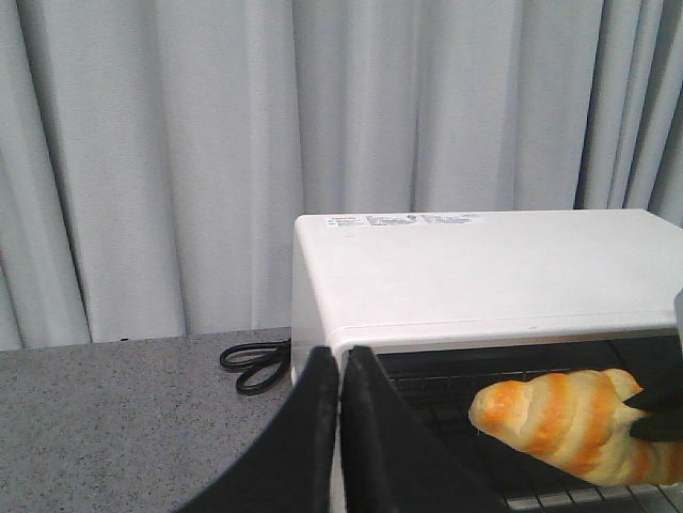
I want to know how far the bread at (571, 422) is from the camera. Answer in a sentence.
The camera is 31.7 centimetres from the bread at (571, 422).
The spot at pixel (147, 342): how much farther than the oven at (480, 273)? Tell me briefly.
25.0 centimetres, approximately.
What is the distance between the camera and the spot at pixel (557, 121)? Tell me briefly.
Approximately 66.0 centimetres.
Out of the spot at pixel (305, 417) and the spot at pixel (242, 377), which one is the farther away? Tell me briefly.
The spot at pixel (242, 377).
